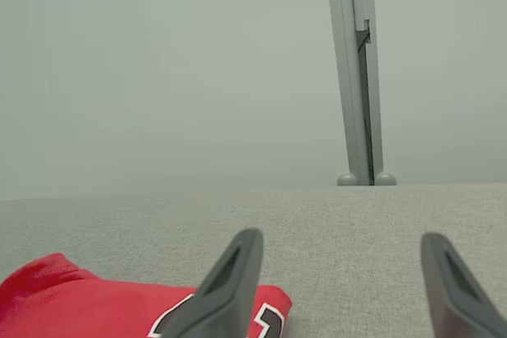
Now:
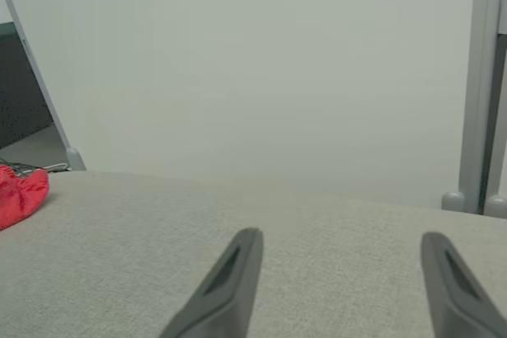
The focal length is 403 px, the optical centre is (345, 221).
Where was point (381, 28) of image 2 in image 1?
[255, 35]
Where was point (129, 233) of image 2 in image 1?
[29, 248]
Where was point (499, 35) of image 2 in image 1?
[357, 32]
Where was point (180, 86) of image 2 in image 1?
[69, 109]
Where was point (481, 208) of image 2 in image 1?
[373, 187]
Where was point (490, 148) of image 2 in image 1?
[370, 132]
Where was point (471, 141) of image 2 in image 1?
[353, 128]
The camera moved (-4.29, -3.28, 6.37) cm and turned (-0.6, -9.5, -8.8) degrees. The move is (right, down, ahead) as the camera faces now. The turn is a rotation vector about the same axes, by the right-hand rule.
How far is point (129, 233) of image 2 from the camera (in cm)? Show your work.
Match in image 1: (29, 248)
Lens distortion: too large to triangulate
Depth by eye ≈ 38.7 cm
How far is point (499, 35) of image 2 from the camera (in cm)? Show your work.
Match in image 1: (357, 32)
Lens distortion: small
Without the rotation = (357, 32) rotated by (0.6, 9.5, 8.8) degrees = (455, 31)
Parallax in x = 455 - 499 = -44 px
Pixels from centre = 455 - 345 = 110 px
Depth = (focal length · move right - pixels from centre · move ahead) / parallax = (403 · (-4.29) - 110 · 6.37) / (-44) = (-1728.87 - 700.7) / (-44) = -2429.57 / (-44) = 55.2 cm
